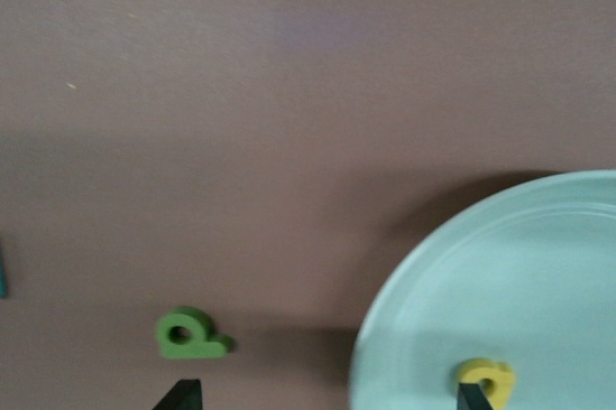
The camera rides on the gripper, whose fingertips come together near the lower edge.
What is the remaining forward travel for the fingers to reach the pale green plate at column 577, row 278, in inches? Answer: 1.5
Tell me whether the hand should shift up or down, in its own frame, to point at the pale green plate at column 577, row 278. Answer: up
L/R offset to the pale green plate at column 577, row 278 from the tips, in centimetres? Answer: 11.0 right
